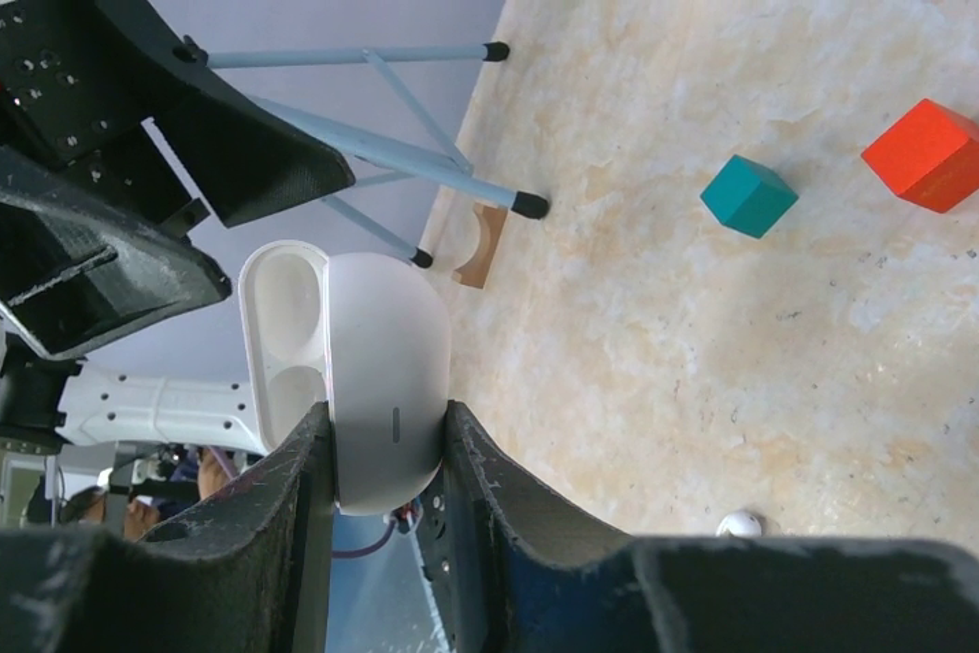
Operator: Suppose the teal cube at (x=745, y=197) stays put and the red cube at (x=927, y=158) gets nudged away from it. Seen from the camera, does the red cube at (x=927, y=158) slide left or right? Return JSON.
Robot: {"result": "right"}
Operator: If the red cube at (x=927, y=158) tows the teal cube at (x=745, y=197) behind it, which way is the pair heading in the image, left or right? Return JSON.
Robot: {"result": "right"}
